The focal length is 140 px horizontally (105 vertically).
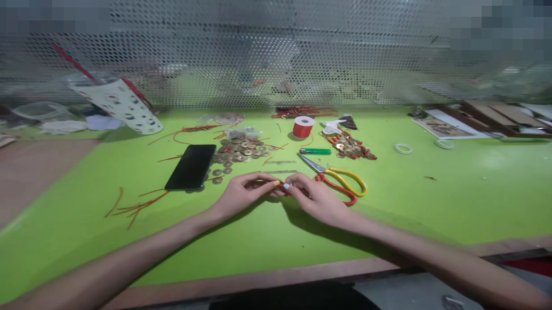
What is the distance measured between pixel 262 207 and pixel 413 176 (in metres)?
0.39

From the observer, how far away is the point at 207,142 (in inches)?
16.01

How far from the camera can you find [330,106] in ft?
1.98

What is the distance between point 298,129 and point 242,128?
0.18m

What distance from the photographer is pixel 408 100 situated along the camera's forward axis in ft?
2.07

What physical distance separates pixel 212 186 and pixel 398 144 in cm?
54.7

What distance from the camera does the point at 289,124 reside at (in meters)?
0.48

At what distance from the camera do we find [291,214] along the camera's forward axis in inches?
10.61

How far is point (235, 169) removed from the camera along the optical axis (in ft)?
1.15

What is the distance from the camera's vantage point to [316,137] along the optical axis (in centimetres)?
44.3

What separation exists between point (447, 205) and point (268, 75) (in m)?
0.87

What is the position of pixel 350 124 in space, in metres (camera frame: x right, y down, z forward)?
(0.270, -0.150, 0.496)

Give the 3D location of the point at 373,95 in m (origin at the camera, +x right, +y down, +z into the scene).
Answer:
(0.467, -0.381, 0.648)

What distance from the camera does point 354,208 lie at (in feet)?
0.93

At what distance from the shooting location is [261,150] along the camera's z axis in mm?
393

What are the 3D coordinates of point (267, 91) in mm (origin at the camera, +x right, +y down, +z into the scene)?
(-44, -452, 736)

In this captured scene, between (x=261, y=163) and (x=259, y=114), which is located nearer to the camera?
(x=261, y=163)

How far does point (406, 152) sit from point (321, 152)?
0.26 metres

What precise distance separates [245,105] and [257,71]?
8.96 inches
